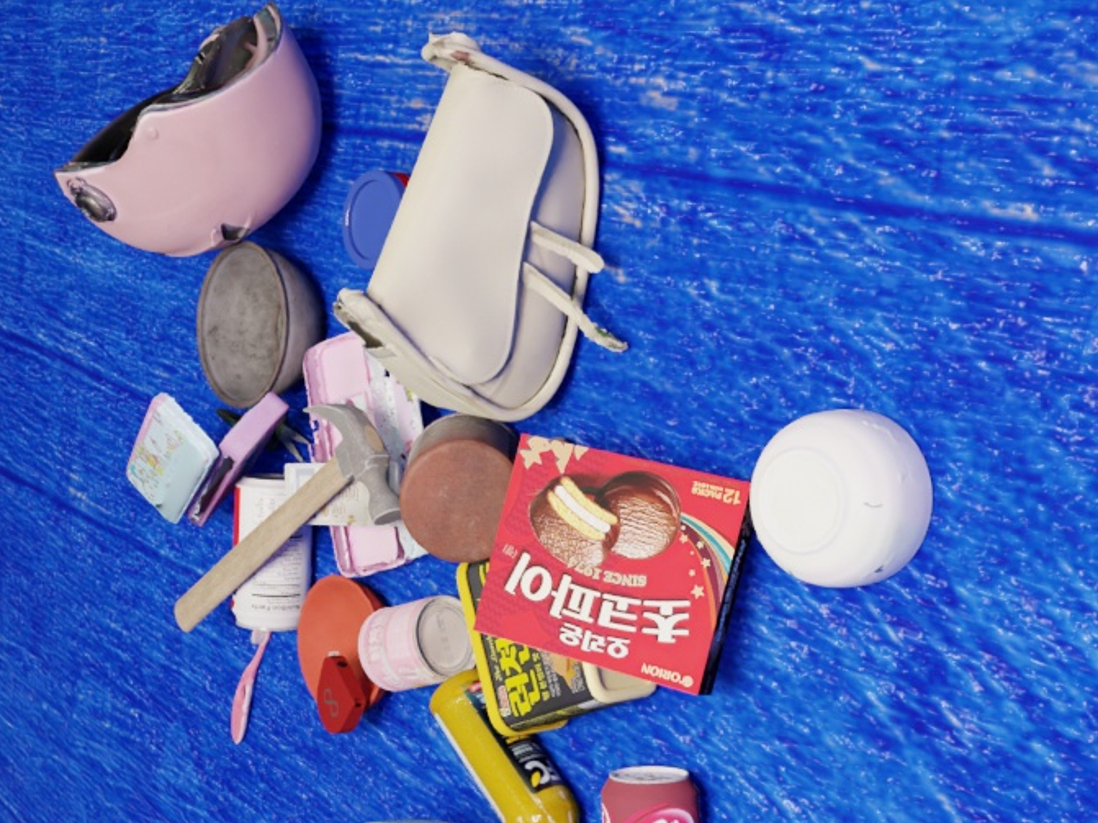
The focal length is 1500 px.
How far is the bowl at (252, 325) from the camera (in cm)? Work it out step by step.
Edges: (245, 240), (245, 410)
Actual size ≈ 15.0 cm
Apparent size = 410 − 240 = 170 px
Distance from the camera = focal length × actual size / apparent size = 1500 × 15.0 / 170 = 132.4 cm
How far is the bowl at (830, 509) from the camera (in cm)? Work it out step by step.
Edges: (749, 497), (933, 497)
Actual size ≈ 10.7 cm
Apparent size = 933 − 749 = 184 px
Distance from the camera = focal length × actual size / apparent size = 1500 × 10.7 / 184 = 87.2 cm
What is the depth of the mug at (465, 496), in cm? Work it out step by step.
Edges: (473, 416), (436, 557)
Actual size ≈ 10.4 cm
Apparent size = √((473 − 436)² + (557 − 416)²) = 146 px
Distance from the camera = focal length × actual size / apparent size = 1500 × 10.4 / 146 = 106.8 cm
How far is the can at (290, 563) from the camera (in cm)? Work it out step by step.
Edges: (274, 478), (270, 631)
Actual size ≈ 13.6 cm
Apparent size = √((274 − 270)² + (631 − 478)²) = 153 px
Distance from the camera = focal length × actual size / apparent size = 1500 × 13.6 / 153 = 133.3 cm
